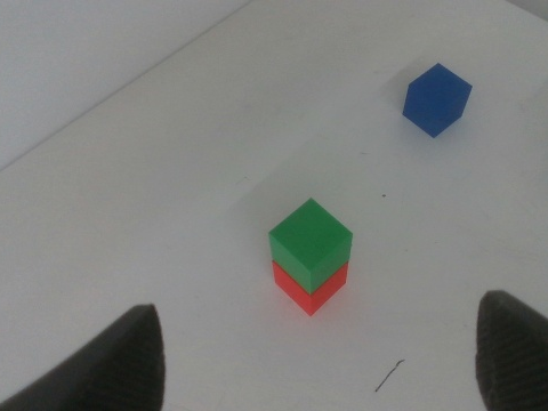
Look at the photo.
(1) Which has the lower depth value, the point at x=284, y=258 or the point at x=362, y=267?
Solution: point at x=284, y=258
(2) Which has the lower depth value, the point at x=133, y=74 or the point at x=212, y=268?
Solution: point at x=212, y=268
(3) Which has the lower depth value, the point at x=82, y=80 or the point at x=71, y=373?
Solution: point at x=71, y=373
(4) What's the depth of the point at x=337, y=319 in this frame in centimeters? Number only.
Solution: 49.4
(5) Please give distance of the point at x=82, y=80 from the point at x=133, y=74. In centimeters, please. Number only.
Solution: 6.9
